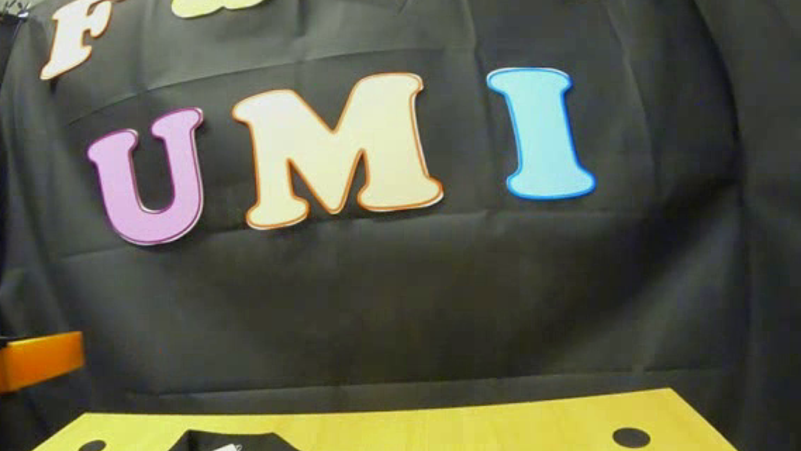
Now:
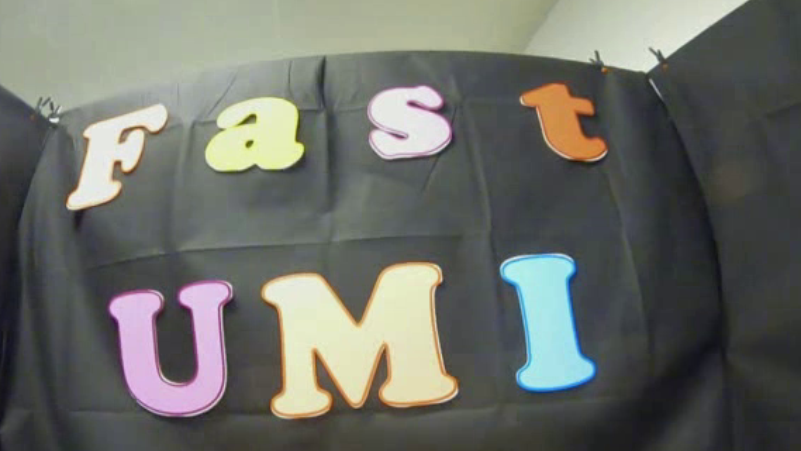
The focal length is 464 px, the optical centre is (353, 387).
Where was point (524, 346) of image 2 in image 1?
[515, 152]
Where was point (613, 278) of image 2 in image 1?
[613, 99]
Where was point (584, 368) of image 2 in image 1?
[582, 180]
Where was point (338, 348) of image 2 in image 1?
[313, 156]
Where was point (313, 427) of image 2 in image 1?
[292, 239]
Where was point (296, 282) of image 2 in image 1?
[267, 99]
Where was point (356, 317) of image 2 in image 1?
[331, 125]
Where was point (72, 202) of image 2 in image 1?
[46, 73]
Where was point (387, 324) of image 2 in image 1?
[364, 130]
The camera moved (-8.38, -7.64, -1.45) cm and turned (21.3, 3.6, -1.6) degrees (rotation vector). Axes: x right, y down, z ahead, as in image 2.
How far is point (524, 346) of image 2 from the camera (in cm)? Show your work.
In image 1: (515, 152)
Lens distortion: too large to triangulate
Depth: about 85.0 cm
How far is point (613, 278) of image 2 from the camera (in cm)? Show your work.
In image 1: (613, 99)
Lens distortion: too large to triangulate
Depth: about 84.0 cm
